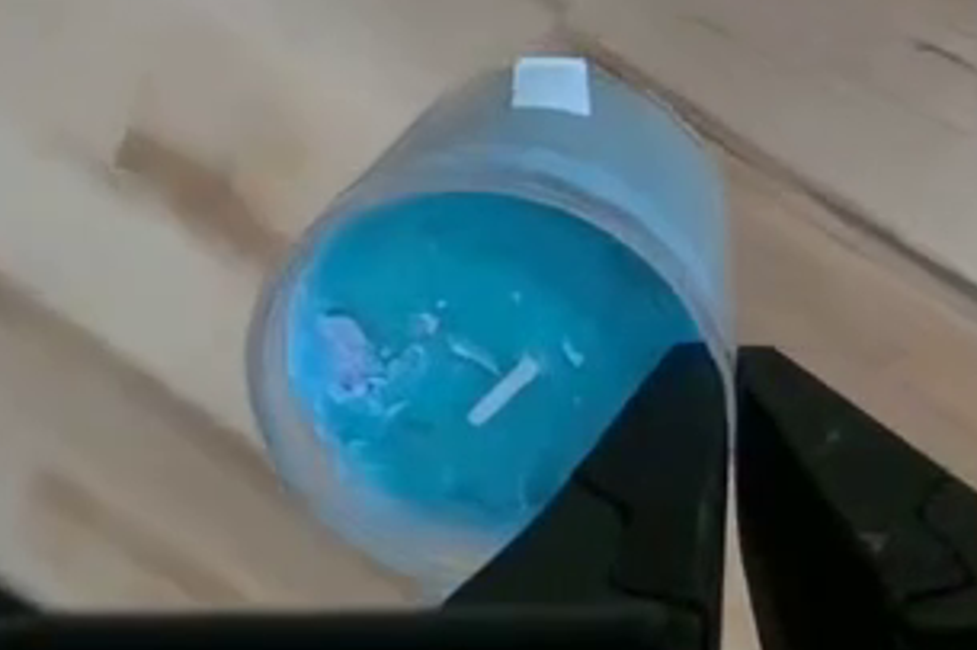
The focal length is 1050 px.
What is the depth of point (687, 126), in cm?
19.0
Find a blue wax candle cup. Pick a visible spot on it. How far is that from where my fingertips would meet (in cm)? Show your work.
Where the fingertips would meet: at (742, 390), depth ≈ 10.9 cm
Blue wax candle cup: at (482, 318), depth ≈ 11.0 cm
Ahead = object depth - fingertip depth = 11.0 - 10.9 = 0.1 cm
Right of the fingertips ≈ -2.7 cm
Down from the fingertips ≈ -0.7 cm
Total distance = √(ahead² + right² + down²) = √(0.1² + (-2.7)² + (-0.7)²) = 2.8 cm
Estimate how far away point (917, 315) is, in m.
0.20
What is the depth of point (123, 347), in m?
0.24
